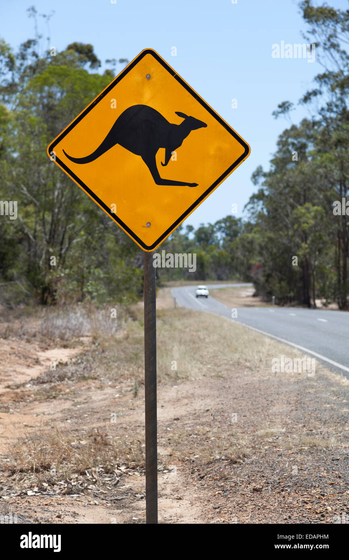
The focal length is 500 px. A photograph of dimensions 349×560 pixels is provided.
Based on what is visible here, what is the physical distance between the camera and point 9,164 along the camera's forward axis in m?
19.1

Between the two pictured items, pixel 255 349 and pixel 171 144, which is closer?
pixel 171 144

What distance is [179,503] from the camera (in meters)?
4.09

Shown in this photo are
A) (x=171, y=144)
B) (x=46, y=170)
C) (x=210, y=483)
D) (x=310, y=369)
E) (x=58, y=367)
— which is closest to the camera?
(x=171, y=144)

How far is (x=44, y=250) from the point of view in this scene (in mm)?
20141

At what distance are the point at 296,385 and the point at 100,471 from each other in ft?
12.4

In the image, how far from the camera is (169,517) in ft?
12.3

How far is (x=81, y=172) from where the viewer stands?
2.81 meters

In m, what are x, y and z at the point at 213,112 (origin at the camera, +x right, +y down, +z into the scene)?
(0.22, -0.95, 2.85)

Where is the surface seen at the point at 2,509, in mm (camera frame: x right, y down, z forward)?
(-1191, 1594, 3471)

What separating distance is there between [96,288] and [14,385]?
985 centimetres

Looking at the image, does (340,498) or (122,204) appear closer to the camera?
(122,204)

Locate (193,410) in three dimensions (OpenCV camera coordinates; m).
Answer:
(0.26, 1.79, 6.85)

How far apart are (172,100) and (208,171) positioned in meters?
0.45

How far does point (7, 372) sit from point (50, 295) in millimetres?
8808

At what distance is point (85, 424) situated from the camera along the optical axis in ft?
21.6

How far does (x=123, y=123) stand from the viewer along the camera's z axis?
2.82 meters

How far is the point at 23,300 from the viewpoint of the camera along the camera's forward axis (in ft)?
65.0

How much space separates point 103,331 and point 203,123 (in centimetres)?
1259

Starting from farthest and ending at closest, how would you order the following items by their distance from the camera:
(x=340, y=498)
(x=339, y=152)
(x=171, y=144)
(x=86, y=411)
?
1. (x=339, y=152)
2. (x=86, y=411)
3. (x=340, y=498)
4. (x=171, y=144)

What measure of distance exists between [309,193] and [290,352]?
1218 inches

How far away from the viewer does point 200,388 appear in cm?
819

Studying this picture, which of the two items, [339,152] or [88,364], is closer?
[88,364]
